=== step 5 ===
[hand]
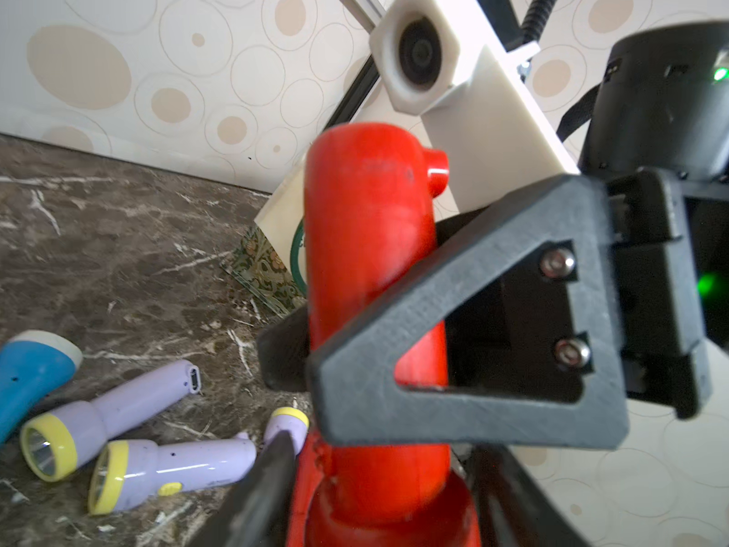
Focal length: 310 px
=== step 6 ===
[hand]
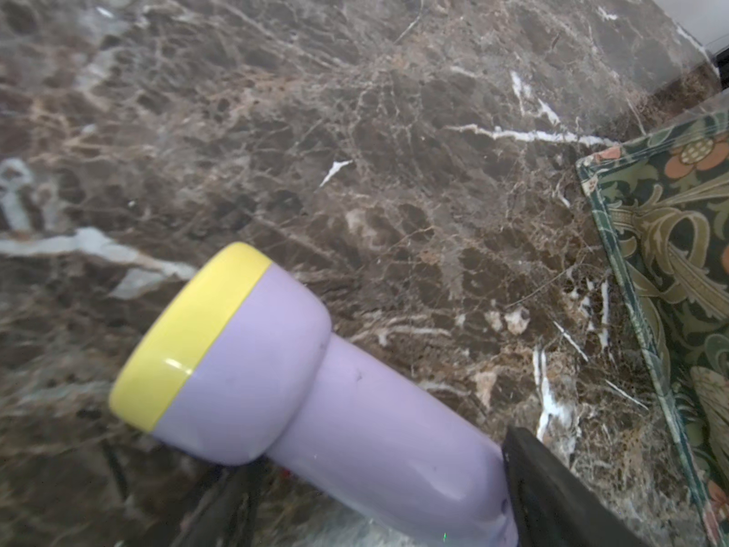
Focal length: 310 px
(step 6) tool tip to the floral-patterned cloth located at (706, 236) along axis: 3 inches
